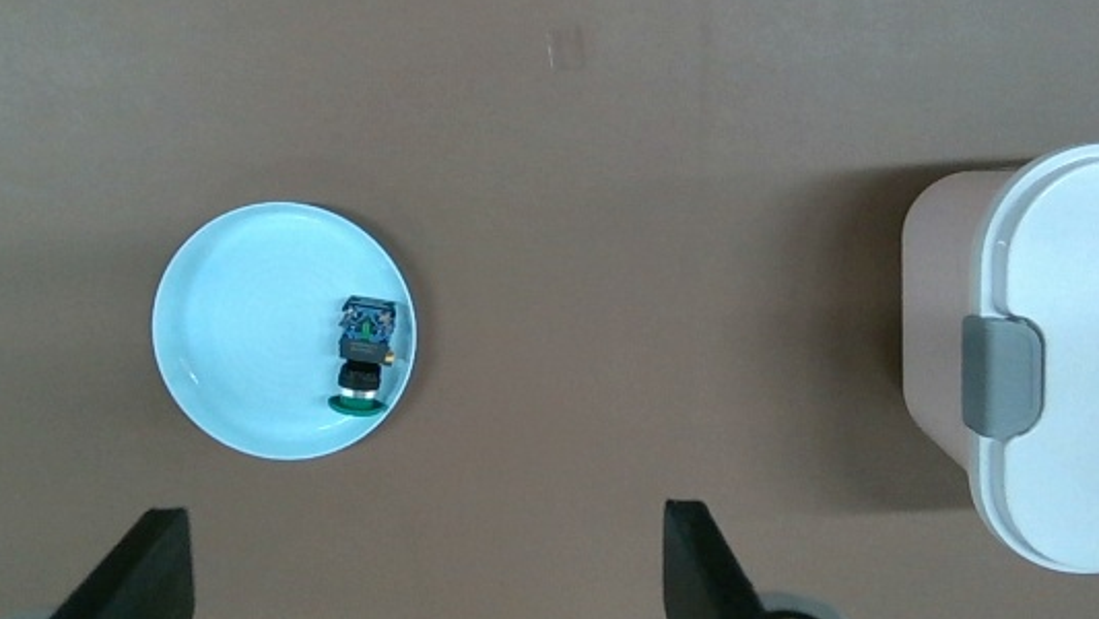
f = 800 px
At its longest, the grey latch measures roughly 7 centimeters.
